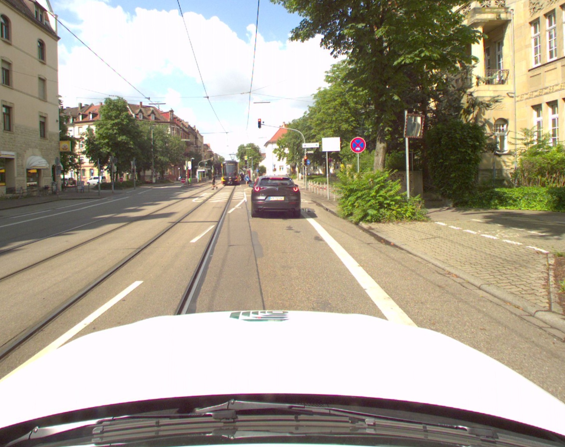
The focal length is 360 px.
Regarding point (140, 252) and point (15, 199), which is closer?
point (140, 252)

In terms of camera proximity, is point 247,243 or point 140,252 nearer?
point 140,252

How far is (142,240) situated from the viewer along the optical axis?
8503 millimetres

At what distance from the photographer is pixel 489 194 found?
13979mm

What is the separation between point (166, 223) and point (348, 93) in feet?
27.7

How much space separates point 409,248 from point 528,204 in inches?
317

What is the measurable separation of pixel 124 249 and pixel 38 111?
3045cm

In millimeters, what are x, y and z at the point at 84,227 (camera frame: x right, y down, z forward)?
(-6275, 115, 10944)

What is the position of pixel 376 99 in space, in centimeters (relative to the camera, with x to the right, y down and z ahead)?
(307, -407, 1182)

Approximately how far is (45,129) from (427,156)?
3242 centimetres

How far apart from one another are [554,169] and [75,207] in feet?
80.4

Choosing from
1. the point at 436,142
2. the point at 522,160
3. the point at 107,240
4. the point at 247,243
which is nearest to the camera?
the point at 247,243

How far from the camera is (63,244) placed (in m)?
8.03

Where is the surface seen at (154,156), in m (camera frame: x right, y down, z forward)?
(-26.05, -13.18, 69.19)

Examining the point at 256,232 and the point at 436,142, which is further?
the point at 436,142

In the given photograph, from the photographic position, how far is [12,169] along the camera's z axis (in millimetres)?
26243

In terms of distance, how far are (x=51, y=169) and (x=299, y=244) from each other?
33.0m

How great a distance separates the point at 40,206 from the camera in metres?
21.9

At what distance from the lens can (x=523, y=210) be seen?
1275 cm

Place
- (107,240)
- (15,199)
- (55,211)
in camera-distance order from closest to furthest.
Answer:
(107,240) → (55,211) → (15,199)

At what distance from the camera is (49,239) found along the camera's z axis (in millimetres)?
9013

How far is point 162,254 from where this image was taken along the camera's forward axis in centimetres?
702

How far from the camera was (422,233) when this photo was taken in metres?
9.43
